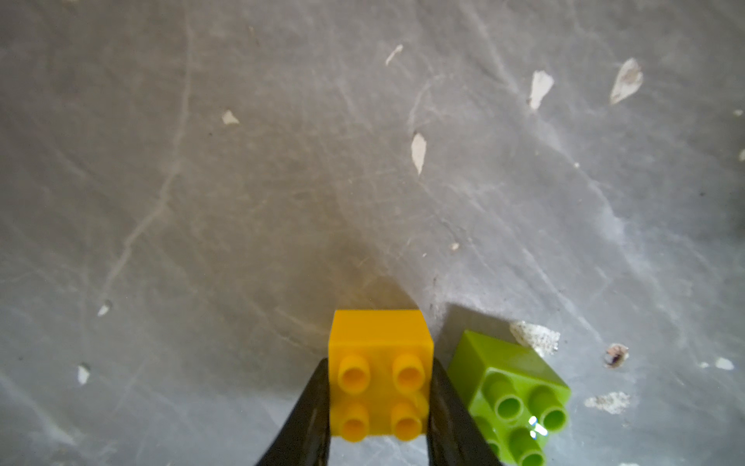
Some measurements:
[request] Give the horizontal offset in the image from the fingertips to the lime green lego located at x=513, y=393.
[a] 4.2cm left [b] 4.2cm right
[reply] [b]
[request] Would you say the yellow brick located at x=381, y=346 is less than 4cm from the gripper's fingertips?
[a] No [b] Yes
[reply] [b]
